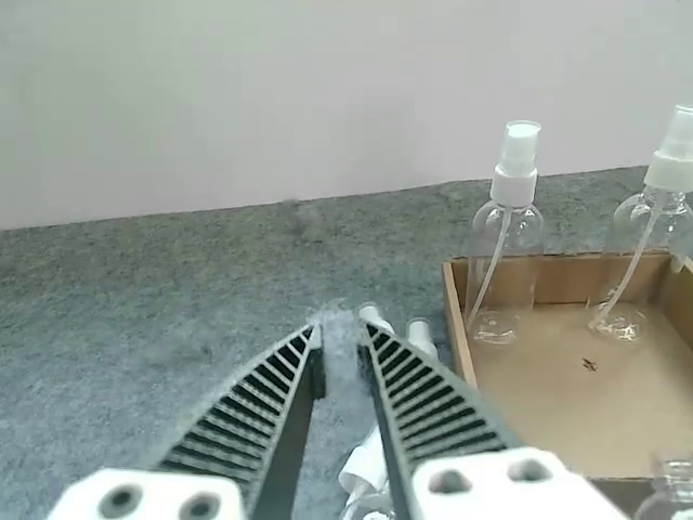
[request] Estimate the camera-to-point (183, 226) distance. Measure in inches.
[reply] 18.2
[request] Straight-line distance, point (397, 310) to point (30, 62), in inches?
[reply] 14.2
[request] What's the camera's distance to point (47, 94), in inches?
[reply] 16.4
